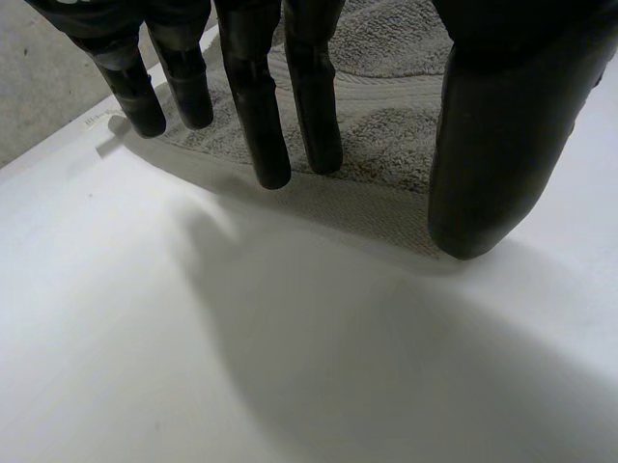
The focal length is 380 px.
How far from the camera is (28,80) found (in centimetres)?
53.2

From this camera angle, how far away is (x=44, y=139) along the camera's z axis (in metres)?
0.565

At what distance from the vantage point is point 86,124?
528 mm

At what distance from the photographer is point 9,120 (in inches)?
21.12

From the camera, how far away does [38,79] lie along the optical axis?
537mm

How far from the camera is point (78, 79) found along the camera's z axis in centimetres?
56.3

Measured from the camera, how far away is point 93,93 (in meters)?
0.578

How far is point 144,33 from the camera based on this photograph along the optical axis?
585 mm

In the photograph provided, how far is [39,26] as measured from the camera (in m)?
0.517
